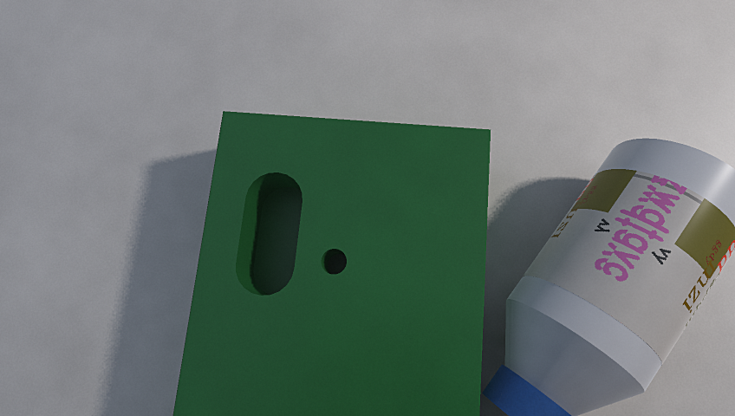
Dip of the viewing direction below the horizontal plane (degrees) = 78
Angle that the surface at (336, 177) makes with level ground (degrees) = 0
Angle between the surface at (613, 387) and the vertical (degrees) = 47
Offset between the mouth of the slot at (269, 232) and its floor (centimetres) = 2.3
